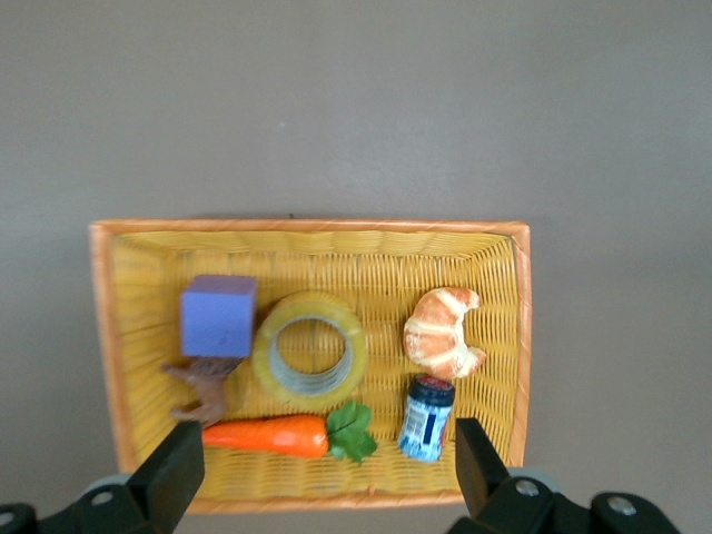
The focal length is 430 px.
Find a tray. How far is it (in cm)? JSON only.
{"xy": [379, 264], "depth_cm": 45.5}
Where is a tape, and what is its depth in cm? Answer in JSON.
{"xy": [303, 389], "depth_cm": 43.4}
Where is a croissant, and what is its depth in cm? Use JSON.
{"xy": [434, 338], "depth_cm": 42.4}
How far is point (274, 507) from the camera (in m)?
0.424
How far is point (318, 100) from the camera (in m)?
0.434
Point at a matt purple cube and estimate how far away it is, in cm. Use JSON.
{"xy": [216, 303], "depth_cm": 38.5}
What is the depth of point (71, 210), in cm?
43.1
